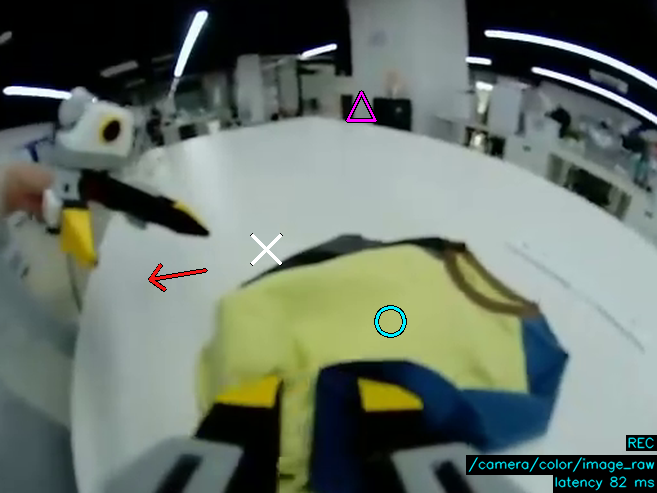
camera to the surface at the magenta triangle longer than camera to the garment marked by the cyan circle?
Yes
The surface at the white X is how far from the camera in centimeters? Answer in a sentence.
It's 34.5cm away.
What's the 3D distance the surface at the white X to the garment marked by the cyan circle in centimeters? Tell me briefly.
About 19.1cm.
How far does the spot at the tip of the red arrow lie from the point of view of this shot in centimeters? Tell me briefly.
Looks like 29.1cm.
